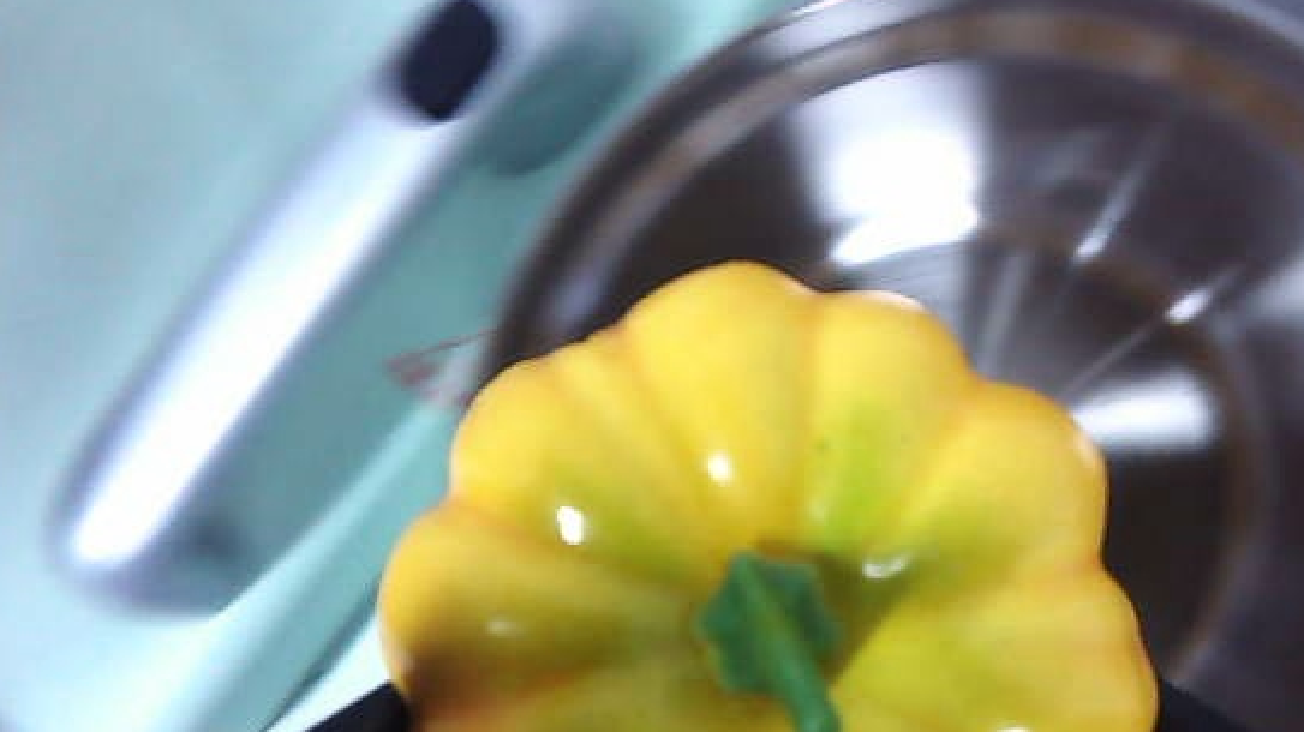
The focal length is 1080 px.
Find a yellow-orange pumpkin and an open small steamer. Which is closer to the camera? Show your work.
Yellow-orange pumpkin: at (772, 639), depth ≈ 8.3 cm
Open small steamer: at (1276, 354), depth ≈ 17.9 cm
Depths: 8.3 < 17.9
Closer: yellow-orange pumpkin
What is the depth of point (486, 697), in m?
0.092
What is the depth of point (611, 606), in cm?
9.4
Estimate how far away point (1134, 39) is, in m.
0.162
